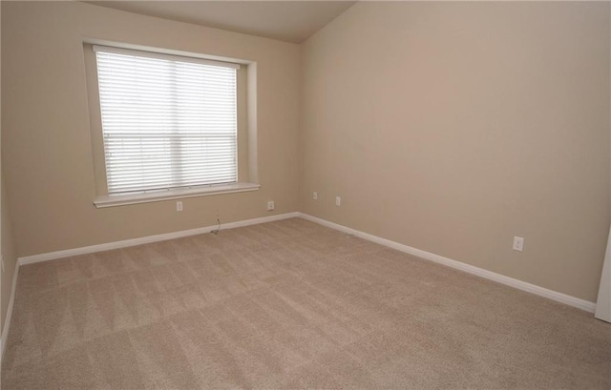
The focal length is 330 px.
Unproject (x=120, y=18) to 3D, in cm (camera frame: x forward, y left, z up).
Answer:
(332, 184, 176)

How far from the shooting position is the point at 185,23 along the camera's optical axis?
370 centimetres

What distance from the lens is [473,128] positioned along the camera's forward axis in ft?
9.55

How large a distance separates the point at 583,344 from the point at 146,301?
9.63 feet

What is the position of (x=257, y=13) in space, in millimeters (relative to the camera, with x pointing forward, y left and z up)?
(3701, 537, 2021)

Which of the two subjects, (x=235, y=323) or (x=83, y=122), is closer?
(x=235, y=323)

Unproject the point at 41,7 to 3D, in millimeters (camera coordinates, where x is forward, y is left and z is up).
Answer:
(2961, 2353, 1676)

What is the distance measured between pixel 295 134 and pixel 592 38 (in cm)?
336

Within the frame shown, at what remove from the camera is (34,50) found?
2973 millimetres

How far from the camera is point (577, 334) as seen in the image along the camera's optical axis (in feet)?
7.02

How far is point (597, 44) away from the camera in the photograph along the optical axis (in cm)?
222

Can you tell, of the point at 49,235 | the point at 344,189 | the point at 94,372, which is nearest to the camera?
the point at 94,372

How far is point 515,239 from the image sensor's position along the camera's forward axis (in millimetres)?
2754

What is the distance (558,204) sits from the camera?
2.50 meters

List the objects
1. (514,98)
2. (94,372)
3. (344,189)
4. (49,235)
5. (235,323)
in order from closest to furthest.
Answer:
(94,372) < (235,323) < (514,98) < (49,235) < (344,189)

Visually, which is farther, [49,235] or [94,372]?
[49,235]

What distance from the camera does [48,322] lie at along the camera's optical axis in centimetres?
219

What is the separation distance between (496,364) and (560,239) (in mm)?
1259

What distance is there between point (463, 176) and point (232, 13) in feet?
9.65

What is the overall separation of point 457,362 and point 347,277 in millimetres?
1217

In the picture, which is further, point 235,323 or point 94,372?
point 235,323

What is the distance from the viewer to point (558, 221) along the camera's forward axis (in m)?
2.51

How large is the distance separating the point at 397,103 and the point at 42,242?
150 inches
